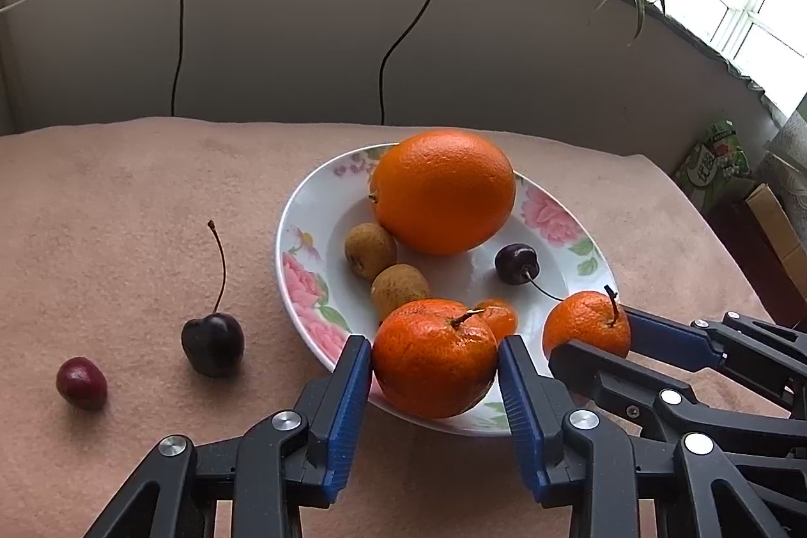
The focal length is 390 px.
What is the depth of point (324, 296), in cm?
16.1
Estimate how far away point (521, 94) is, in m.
0.485
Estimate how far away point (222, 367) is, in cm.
13.4
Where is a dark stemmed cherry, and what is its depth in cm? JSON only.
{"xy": [213, 340], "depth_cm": 13.2}
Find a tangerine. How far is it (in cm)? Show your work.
Location: (441, 191)
Edge pixels: (375, 214), (511, 169)
Size in the image = √((511 − 375)² + (214 − 169)²) = 143 px
Physical size ≈ 7.2 cm
Depth = focal length × physical size / size in the image = 390 × 7.2 / 143 = 19.6 cm
